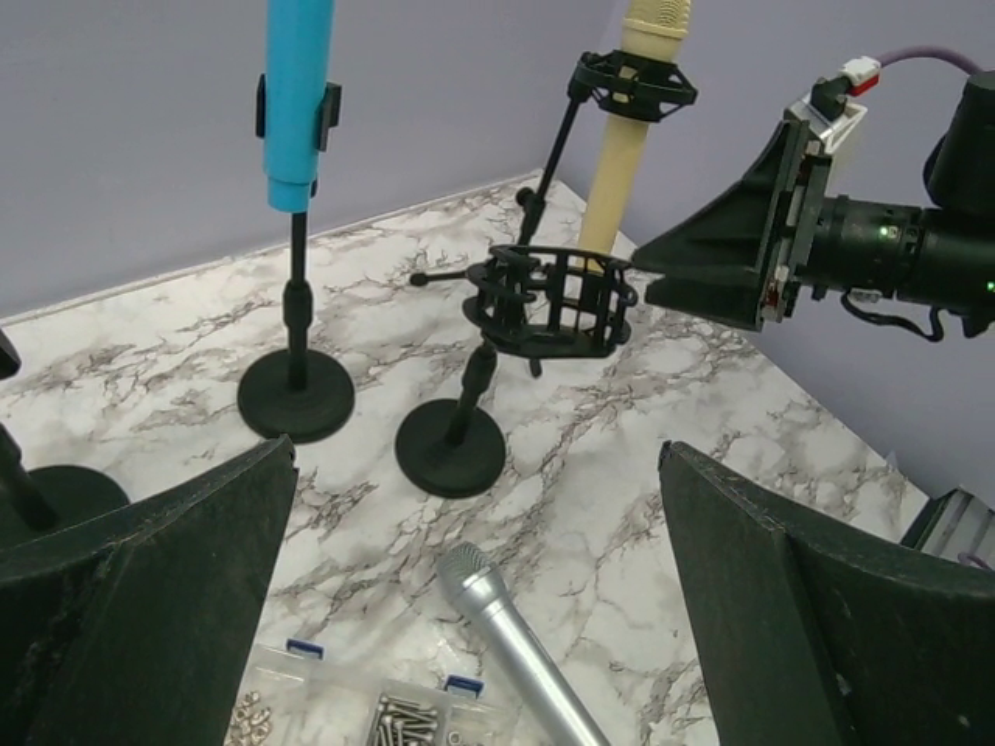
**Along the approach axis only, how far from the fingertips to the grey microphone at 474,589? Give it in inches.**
About 3.9 in.

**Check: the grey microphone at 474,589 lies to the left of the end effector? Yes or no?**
yes

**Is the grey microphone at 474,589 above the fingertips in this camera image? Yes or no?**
No.

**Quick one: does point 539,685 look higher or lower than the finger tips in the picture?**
Lower.

